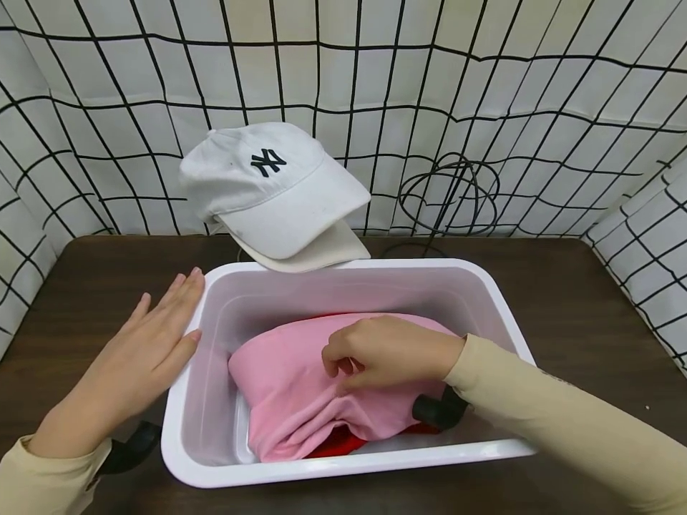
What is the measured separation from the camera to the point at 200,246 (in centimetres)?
63.0

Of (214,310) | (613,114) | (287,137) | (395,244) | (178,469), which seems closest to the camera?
(178,469)

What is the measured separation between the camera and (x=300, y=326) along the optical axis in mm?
453

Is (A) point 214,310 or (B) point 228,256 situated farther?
(B) point 228,256

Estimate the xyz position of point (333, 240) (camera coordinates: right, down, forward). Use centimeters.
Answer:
(-1.2, -2.4, 43.3)

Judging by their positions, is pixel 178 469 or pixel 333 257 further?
pixel 333 257

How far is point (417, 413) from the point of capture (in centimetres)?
33.0

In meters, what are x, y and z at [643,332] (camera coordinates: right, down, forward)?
(0.511, 0.141, 0.586)

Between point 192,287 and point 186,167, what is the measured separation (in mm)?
180

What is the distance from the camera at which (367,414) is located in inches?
13.91

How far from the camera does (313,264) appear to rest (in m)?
0.39

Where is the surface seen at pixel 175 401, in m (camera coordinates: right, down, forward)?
(-0.138, 0.131, 0.289)

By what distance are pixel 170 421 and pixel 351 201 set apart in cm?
27.8

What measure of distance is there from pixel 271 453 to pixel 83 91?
20.28 inches

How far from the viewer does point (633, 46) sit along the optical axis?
44.1 centimetres

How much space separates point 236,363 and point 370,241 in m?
0.36

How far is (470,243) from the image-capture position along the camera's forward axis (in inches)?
27.74

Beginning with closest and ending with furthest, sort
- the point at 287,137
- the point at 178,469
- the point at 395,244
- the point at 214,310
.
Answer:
the point at 178,469 < the point at 214,310 < the point at 287,137 < the point at 395,244

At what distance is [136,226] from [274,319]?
351 millimetres

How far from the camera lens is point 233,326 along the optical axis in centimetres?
44.0

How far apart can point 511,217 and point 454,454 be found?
22.29 inches

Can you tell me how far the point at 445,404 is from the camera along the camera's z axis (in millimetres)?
312
